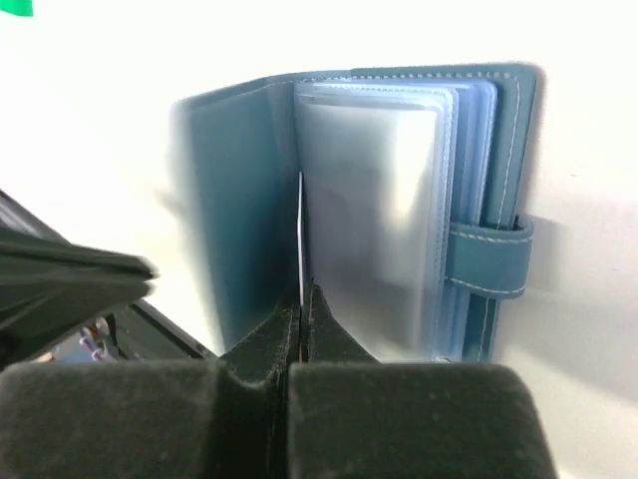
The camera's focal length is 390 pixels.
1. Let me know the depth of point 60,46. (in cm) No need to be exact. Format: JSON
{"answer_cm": 27}
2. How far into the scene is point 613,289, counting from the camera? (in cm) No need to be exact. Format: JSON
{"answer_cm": 11}
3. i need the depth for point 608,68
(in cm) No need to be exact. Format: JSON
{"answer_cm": 9}
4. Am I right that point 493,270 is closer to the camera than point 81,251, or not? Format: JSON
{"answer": true}
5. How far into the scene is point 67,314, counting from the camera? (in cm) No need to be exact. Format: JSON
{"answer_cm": 18}
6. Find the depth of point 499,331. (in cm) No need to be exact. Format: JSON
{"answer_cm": 14}
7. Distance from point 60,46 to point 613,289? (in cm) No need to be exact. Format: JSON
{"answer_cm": 34}
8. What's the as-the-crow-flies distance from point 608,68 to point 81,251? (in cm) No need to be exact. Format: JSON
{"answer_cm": 20}
